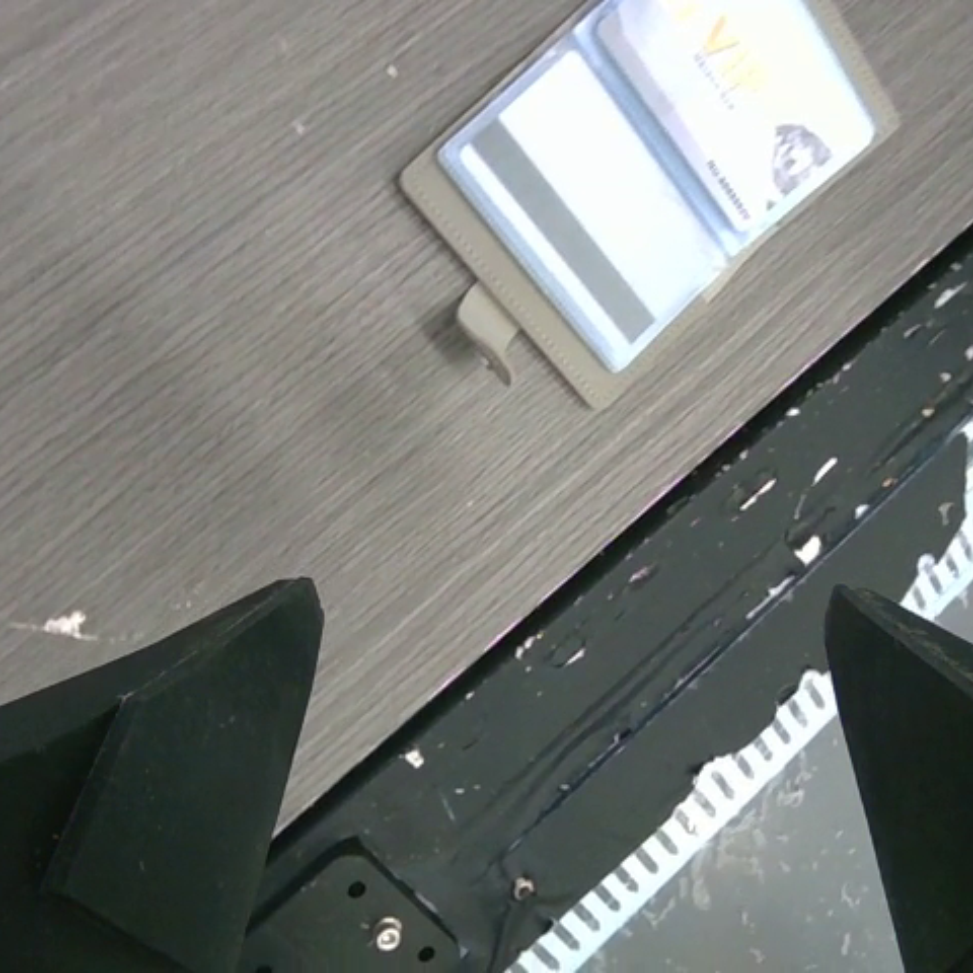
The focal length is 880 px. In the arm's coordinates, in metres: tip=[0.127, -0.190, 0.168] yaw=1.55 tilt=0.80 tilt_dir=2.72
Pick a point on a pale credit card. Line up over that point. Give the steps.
Pale credit card: at (732, 65)
Where the gripper would land: (393, 479)
Gap right in the picture: about 0.112 m
Gap up in the picture: about 0.138 m
Picture right, in the arm's axes = (cos(yaw), sin(yaw)) = (cos(1.55), sin(1.55)) = (0.021, 1.000)
Picture up, in the arm's axes = (-sin(yaw), cos(yaw)) = (-1.000, 0.021)
Move = gap right * picture right + gap up * picture up = 0.112 * (0.021, 1.000) + 0.138 * (-1.000, 0.021) = (-0.136, 0.115) m
Goal = tip + move = (0.127, -0.190) + (-0.136, 0.115) = (-0.009, -0.075) m
Length of the move = sqrt((-0.136)^2 + 0.115^2) = 0.178 m
Lined up to begin with (within 0.02 m)? 0.178 >= 0.02, so no
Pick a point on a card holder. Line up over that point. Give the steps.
Card holder: at (690, 110)
Where the gripper would land: (393, 479)
Gap right in the picture: about 0.098 m
Gap up in the picture: about 0.123 m
Picture right, in the arm's axes = (cos(yaw), sin(yaw)) = (cos(1.55), sin(1.55)) = (0.021, 1.000)
Picture up, in the arm's axes = (-sin(yaw), cos(yaw)) = (-1.000, 0.021)
Move = gap right * picture right + gap up * picture up = 0.098 * (0.021, 1.000) + 0.123 * (-1.000, 0.021) = (-0.121, 0.101) m
Goal = tip + move = (0.127, -0.190) + (-0.121, 0.101) = (0.006, -0.089) m
Length of the move = sqrt((-0.121)^2 + 0.101^2) = 0.158 m
Lined up to begin with (within 0.02 m)? 0.158 >= 0.02, so no
